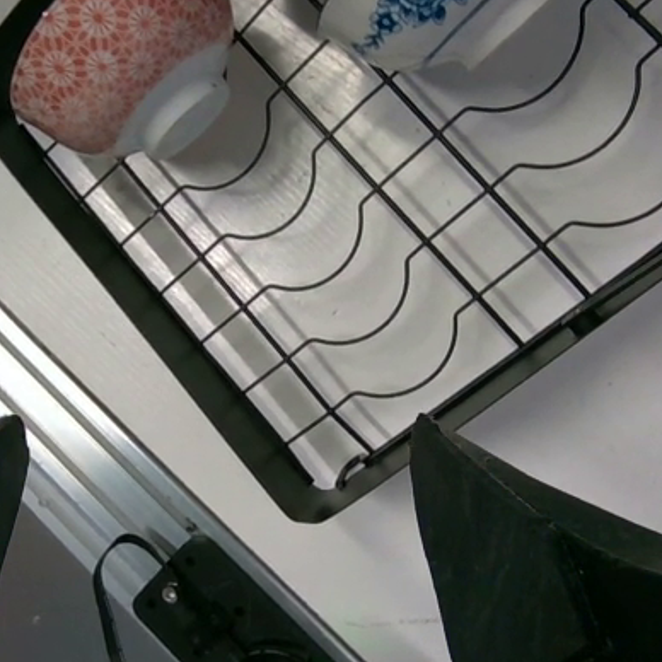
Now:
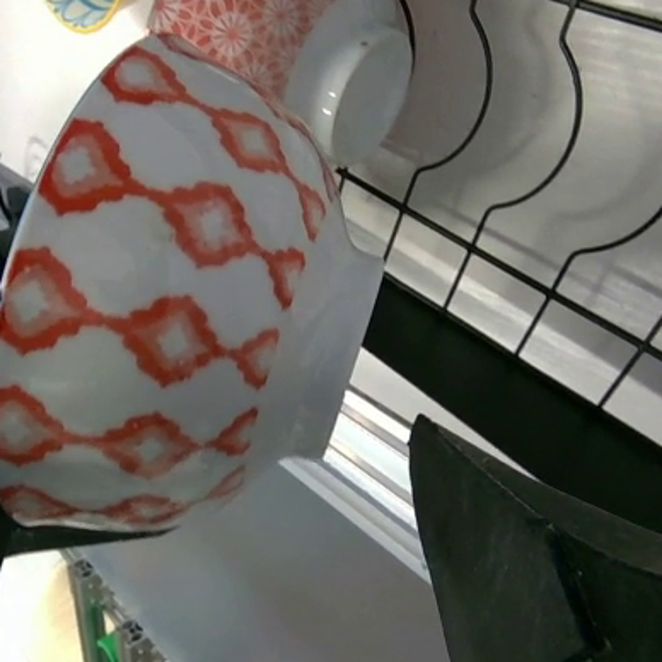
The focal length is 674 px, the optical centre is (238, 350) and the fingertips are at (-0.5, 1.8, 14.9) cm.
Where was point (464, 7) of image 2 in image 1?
[265, 98]
